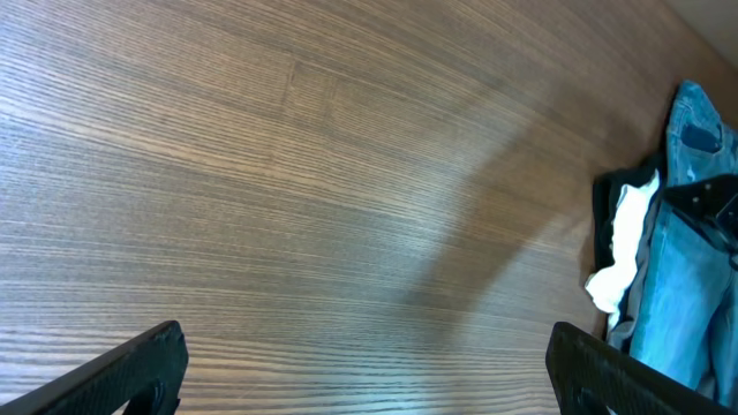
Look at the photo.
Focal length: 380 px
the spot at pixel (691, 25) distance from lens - 55.3 cm
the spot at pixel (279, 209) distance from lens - 29.2 cm
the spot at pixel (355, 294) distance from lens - 32.9 cm
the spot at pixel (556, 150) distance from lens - 43.8 cm
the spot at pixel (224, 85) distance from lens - 26.7 cm
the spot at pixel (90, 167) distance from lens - 23.4 cm
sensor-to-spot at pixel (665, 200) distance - 49.0 cm
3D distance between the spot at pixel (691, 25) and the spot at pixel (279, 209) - 66.7 cm
